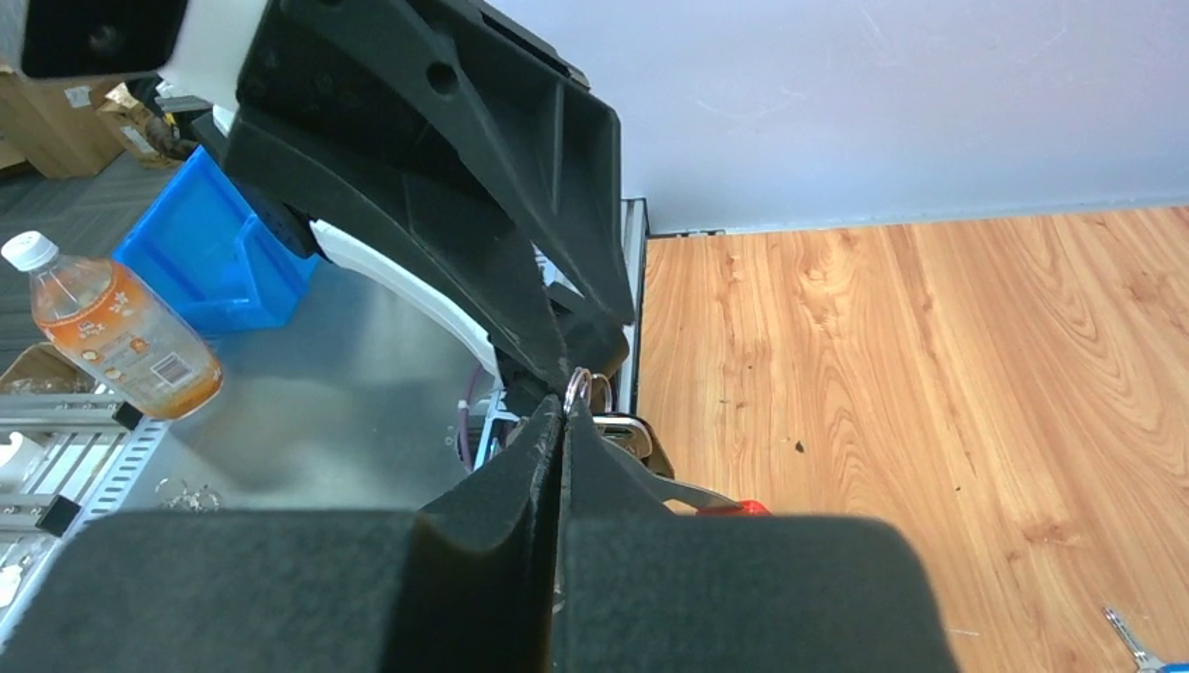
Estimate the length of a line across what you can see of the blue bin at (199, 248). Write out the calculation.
Actual span ≈ 19.7 cm
Opposite edges: (155, 201), (288, 317)
Span in pixels = √((288 - 155)² + (317 - 201)²) = 176 px
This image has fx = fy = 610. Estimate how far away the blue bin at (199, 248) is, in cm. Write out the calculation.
Distance from the camera = focal length × actual span / span in pixels = 610 × 19.7 / 176 = 68.3 cm
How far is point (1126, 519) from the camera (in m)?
0.40
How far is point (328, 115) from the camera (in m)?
0.18
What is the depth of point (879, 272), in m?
0.57
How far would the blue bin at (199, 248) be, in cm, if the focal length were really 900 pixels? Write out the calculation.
Distance from the camera = focal length × actual span / span in pixels = 900 × 19.7 / 176 = 100.7 cm
